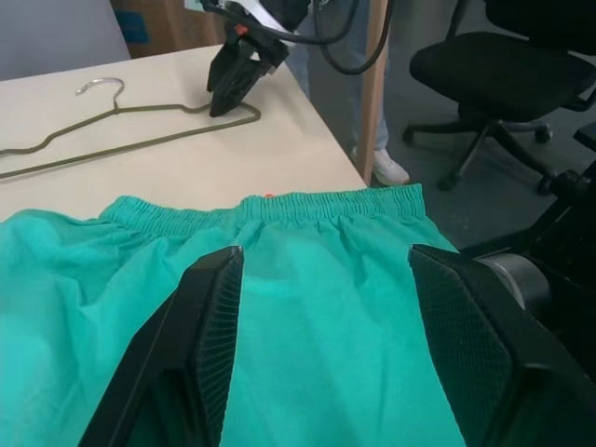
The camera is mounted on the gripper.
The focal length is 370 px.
| depth to the spot at (196, 301) | 7.2 centimeters |
| nearest to cam (the spot at (189, 77)|the spot at (474, 287)) | the spot at (474, 287) |
| nearer item, the spot at (258, 127) vs the spot at (262, 228) | the spot at (262, 228) |
| farther of the spot at (7, 361) and the spot at (160, 258) | the spot at (160, 258) |
| Euclidean distance the spot at (196, 301) to the spot at (160, 258) | 16.9 centimeters |
| the spot at (262, 228) / the spot at (189, 77) distance | 29.8 centimeters |
| distance between the spot at (474, 287) and the spot at (258, 127) | 31.8 centimeters |
